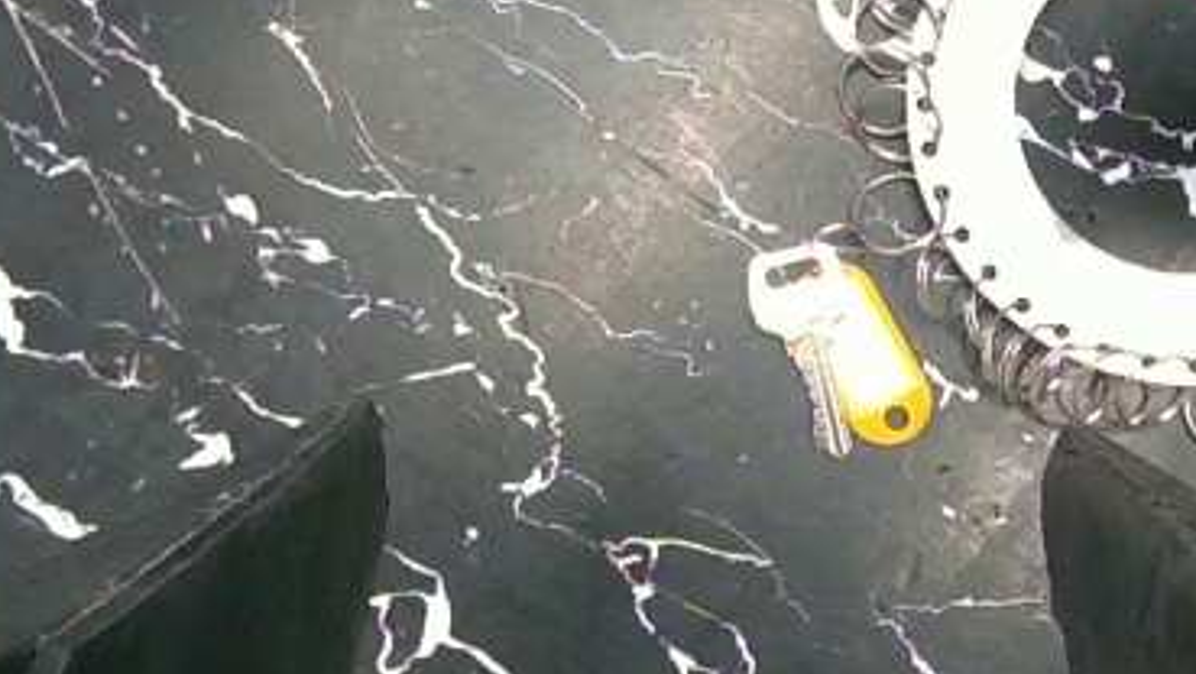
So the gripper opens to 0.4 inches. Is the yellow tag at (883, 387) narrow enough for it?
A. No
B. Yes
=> A
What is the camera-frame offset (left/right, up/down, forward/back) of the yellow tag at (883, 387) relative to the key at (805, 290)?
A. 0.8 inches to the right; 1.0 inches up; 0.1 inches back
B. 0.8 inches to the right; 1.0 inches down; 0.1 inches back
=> B
